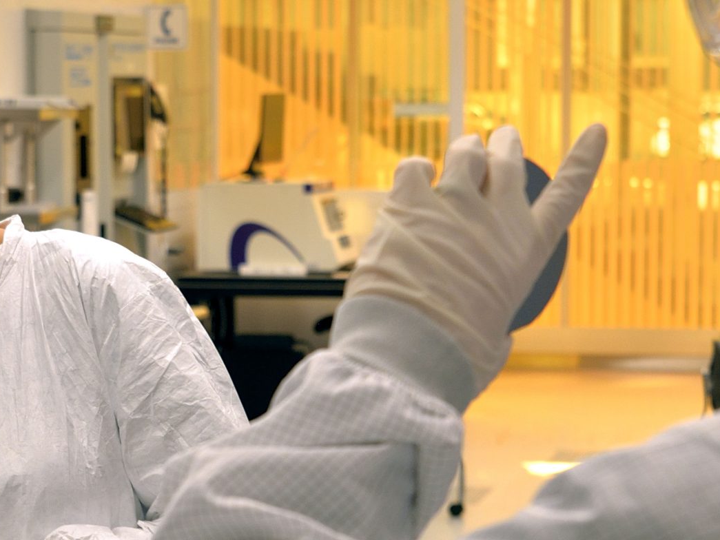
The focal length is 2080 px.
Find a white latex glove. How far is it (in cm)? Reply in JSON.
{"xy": [457, 262], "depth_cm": 113.1}
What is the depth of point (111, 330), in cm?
182.1
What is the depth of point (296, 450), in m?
1.13
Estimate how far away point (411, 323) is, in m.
1.13
